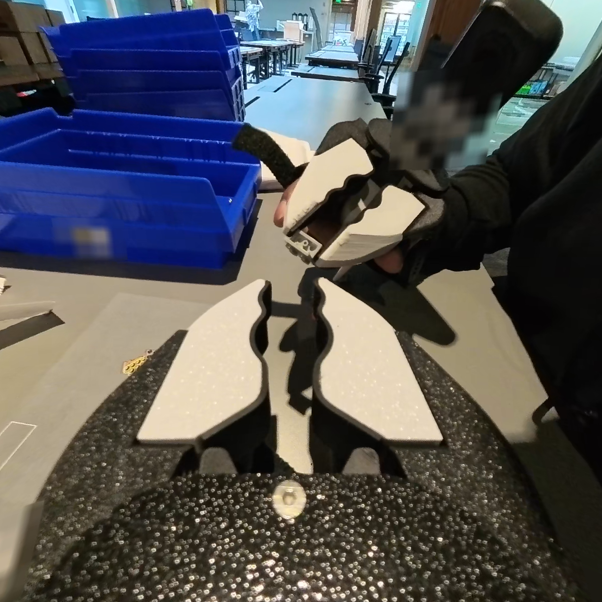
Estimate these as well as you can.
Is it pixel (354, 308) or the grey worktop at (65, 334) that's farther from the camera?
The grey worktop at (65, 334)
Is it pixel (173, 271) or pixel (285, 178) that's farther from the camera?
Pixel (173, 271)
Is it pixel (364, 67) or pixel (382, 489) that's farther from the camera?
Pixel (364, 67)
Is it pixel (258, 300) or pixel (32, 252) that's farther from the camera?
Pixel (32, 252)
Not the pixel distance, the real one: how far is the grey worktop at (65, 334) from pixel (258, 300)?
8.9 inches
